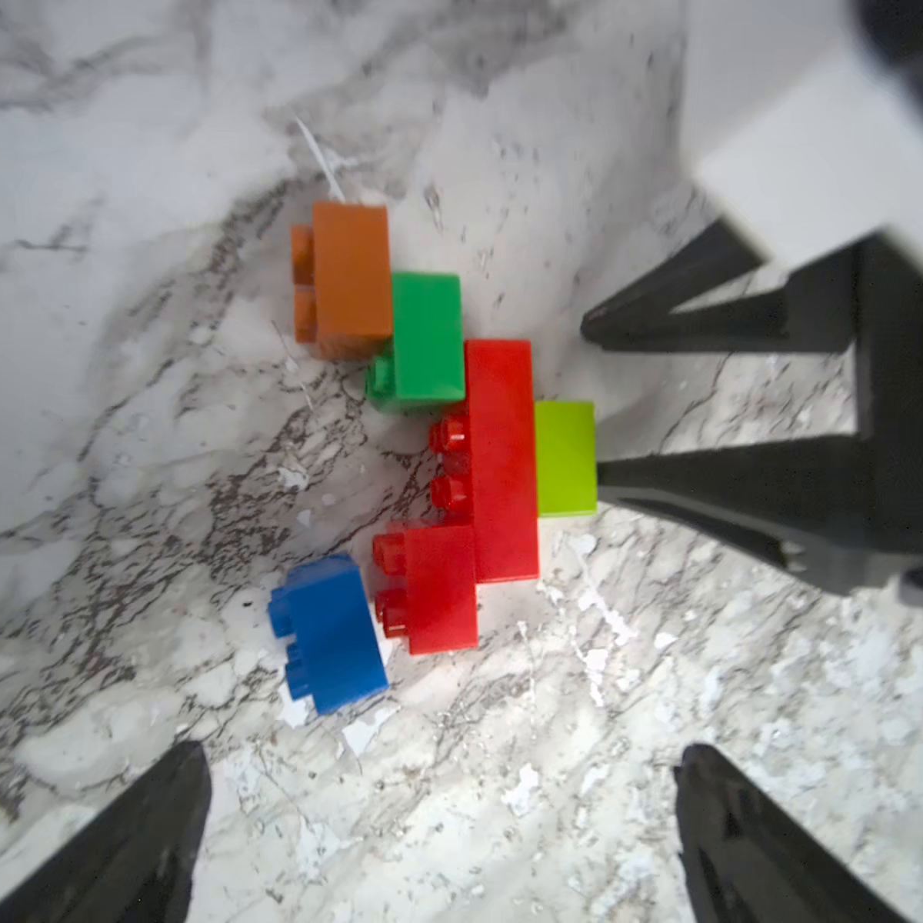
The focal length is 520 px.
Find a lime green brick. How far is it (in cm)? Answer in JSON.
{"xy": [552, 421], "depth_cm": 14.7}
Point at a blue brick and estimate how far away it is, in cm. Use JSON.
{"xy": [321, 632], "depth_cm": 12.7}
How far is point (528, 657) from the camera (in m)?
0.179
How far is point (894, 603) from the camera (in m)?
0.227
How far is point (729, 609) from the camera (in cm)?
20.3
